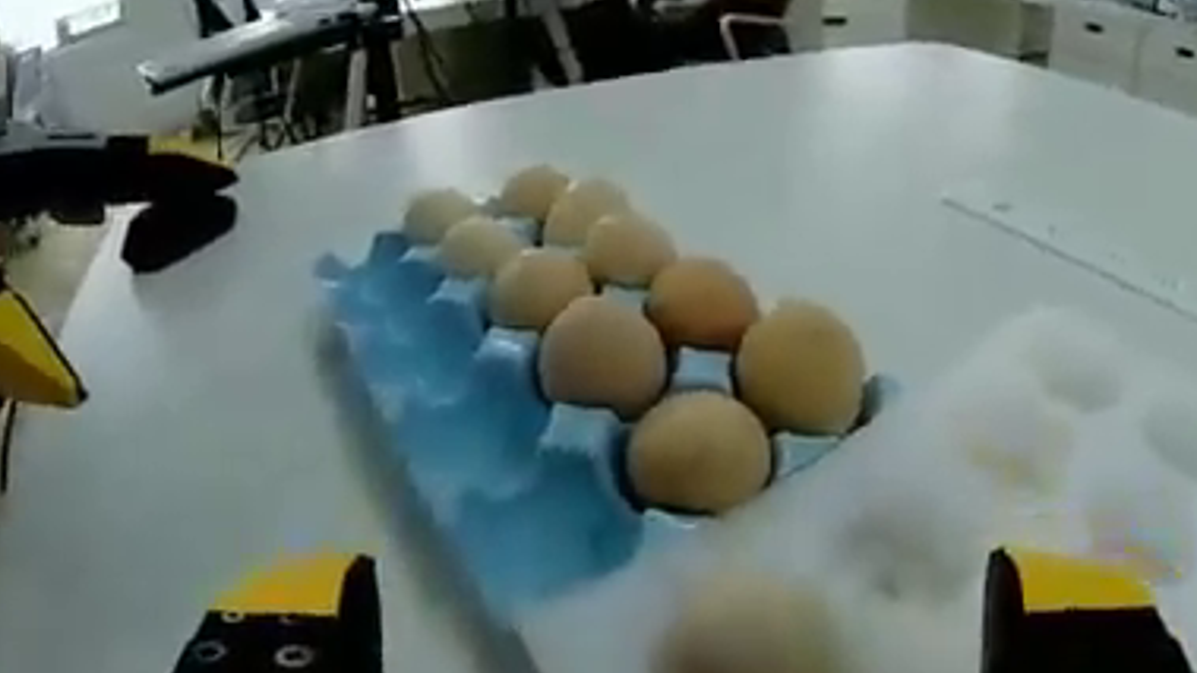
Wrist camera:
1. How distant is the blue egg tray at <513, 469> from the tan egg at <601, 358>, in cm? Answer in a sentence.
The blue egg tray at <513, 469> lies at a distance from the tan egg at <601, 358> of about 4.4cm.
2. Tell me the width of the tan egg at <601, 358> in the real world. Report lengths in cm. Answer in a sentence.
The tan egg at <601, 358> is approximately 4.0cm in width.
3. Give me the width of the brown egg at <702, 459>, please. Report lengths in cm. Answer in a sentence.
The brown egg at <702, 459> has a width of 4.0cm.
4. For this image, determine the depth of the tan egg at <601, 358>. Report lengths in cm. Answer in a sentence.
Seen from the camera, the tan egg at <601, 358> lies at a depth of 20.2cm.
